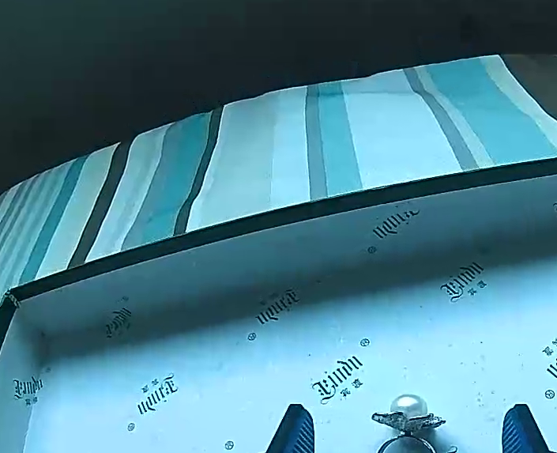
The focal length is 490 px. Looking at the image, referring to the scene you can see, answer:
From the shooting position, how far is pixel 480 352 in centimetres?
14.8

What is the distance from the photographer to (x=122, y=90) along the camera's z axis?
60.7 cm

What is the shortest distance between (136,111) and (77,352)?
47.6 cm

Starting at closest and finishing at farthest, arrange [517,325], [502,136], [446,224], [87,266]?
[517,325]
[446,224]
[87,266]
[502,136]

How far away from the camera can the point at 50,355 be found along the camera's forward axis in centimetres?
21.3

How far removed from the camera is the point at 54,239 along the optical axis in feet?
1.095

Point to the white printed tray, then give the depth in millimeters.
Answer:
(489,230), 174 millimeters

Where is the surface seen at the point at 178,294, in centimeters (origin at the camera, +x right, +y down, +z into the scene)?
(-4.2, 2.7, 19.8)

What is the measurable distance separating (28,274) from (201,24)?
14.60 inches

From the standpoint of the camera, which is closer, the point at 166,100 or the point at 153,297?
the point at 153,297

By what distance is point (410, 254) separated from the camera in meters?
0.182

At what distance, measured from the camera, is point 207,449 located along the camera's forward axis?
0.507 feet

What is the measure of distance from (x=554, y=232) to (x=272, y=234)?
111 millimetres

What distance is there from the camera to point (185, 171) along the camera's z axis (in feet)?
1.064

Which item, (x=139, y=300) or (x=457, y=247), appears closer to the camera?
(x=457, y=247)

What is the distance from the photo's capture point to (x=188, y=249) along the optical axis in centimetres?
18.9

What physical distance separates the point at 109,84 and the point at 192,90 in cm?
11.4

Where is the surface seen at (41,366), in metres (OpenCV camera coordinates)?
(-0.119, 0.060, 0.210)
